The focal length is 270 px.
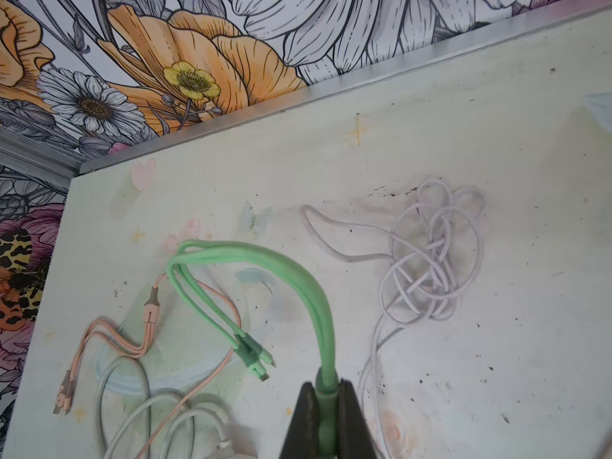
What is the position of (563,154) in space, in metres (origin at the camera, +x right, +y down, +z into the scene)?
(0.206, -0.057, 0.203)

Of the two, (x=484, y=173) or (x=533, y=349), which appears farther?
(x=484, y=173)

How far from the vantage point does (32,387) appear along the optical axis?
0.410 meters

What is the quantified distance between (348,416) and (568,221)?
0.228 meters

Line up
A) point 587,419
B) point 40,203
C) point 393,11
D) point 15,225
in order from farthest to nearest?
point 40,203, point 15,225, point 393,11, point 587,419

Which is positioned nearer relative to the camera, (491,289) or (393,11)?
(491,289)

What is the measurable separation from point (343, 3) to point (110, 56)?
0.276m

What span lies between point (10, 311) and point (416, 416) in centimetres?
62.7

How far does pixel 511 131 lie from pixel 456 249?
109mm

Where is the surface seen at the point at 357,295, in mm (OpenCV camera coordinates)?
(48, 57, 243)

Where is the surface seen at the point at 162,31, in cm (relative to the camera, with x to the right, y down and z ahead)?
(-15.3, -19.9, 31.5)

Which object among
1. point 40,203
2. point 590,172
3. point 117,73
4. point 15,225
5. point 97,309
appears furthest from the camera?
point 40,203

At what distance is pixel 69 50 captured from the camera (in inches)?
13.55

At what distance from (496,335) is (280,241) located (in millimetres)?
209

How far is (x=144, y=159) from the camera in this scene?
1.459 ft

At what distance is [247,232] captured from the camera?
0.318 metres

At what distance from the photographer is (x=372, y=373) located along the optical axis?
0.216 meters

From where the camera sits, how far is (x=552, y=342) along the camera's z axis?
17.4 cm

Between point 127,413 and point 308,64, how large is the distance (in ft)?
1.446

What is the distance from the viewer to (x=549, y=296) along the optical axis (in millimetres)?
181

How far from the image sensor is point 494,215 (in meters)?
0.212

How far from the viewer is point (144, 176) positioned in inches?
17.00

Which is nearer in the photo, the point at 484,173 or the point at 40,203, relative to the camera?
the point at 484,173
